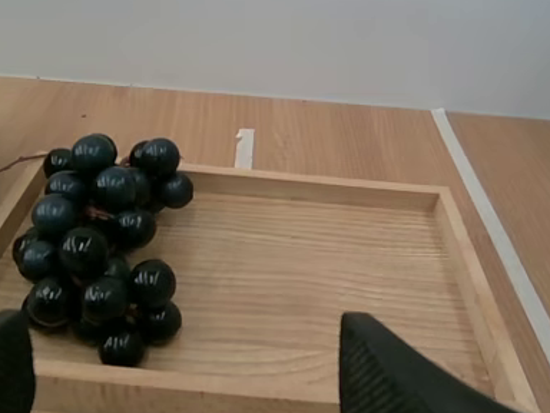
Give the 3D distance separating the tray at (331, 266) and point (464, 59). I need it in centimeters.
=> Just about 25.5cm.
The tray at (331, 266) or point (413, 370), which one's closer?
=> Pretty sure it's point (413, 370).
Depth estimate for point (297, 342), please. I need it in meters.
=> Point (297, 342) sits about 0.265m away.
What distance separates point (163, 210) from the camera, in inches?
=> Point (163, 210) sits about 13.1in away.
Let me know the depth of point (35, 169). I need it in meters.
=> 0.329m.
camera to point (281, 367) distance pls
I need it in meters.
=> Looks like 0.254m.
